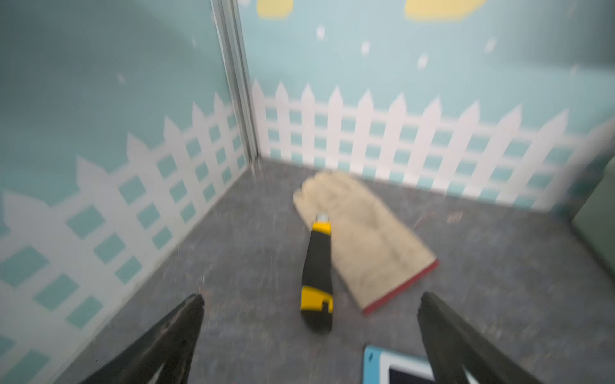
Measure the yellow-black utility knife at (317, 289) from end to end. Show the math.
Real span ≈ 15.2 cm
Edge pixels: (317, 216), (317, 333)
Span in pixels = 333 - 216 = 117 px
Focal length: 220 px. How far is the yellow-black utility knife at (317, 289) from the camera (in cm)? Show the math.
Distance from the camera = focal length · real span / span in pixels = 220 · 15.2 / 117 = 28.6 cm
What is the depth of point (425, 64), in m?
0.366
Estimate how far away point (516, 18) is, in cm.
30.2
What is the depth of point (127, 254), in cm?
30.2
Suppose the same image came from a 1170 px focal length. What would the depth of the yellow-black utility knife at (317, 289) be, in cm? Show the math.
Distance from the camera = focal length · real span / span in pixels = 1170 · 15.2 / 117 = 152.0 cm
